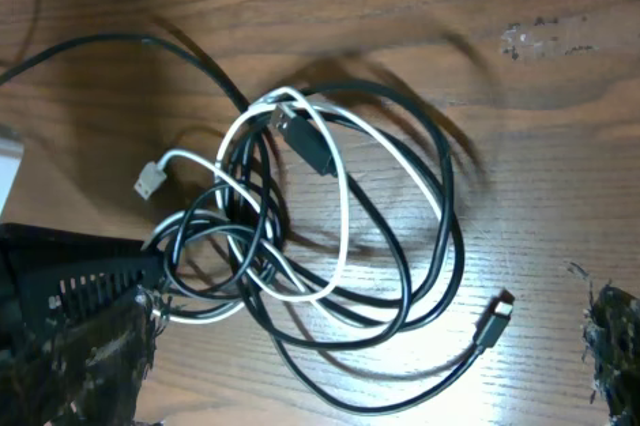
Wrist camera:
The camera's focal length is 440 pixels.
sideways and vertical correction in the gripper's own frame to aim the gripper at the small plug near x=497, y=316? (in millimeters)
72 mm right and 87 mm down

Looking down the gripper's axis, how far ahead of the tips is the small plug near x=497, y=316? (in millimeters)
105 mm

